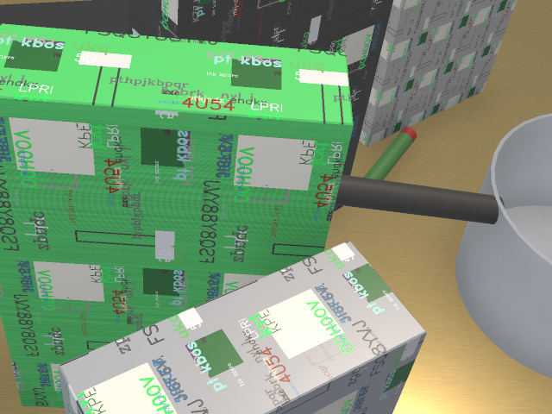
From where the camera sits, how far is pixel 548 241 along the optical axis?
75.3cm

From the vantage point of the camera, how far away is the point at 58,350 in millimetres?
541

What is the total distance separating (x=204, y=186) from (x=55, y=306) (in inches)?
5.60

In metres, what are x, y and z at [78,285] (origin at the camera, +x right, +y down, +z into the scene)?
(-0.116, 0.046, 0.489)

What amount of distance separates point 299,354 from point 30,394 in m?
0.272

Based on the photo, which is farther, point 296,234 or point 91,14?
point 91,14

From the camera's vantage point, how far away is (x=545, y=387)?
65.2cm

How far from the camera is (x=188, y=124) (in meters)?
0.397

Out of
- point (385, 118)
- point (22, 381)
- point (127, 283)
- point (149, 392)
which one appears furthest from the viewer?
point (385, 118)

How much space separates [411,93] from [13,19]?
0.424 m

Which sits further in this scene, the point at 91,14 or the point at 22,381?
the point at 91,14

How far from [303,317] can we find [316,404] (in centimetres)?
4.1

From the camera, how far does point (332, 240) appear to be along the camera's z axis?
0.731 m

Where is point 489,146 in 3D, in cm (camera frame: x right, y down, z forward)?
(21.4, -6.1, 83.8)

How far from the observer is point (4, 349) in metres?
0.623

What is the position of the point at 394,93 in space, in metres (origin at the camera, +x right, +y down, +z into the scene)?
(0.111, -0.106, 0.782)

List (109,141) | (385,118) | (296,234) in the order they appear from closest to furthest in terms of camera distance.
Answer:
(109,141) < (296,234) < (385,118)

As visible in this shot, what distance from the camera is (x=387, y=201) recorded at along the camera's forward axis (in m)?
0.595

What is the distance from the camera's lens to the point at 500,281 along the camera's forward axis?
637 millimetres

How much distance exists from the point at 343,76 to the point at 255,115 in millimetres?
56

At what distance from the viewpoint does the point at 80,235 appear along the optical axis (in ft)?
1.498

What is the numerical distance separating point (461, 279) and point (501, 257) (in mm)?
77
